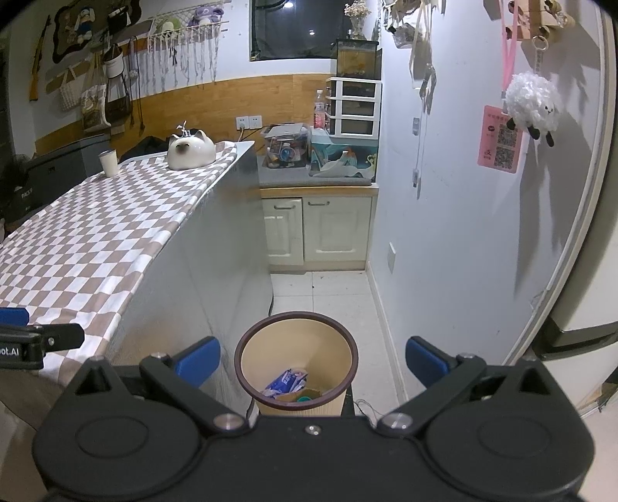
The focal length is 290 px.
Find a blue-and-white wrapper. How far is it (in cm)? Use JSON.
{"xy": [288, 382], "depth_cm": 68.8}
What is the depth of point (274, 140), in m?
1.41
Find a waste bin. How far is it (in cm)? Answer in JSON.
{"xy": [270, 348], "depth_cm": 65.9}
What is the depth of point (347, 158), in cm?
130.2
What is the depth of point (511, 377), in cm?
6.5
